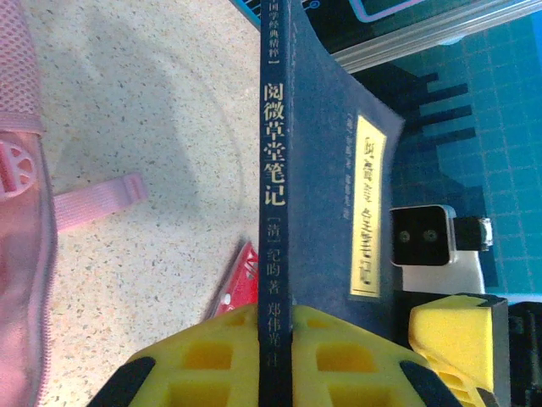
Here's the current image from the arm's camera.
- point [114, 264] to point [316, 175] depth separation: 14.1 centimetres
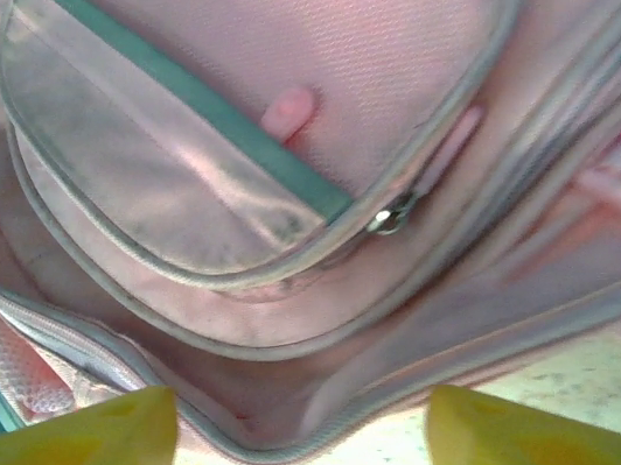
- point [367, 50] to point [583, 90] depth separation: 2.6 centimetres
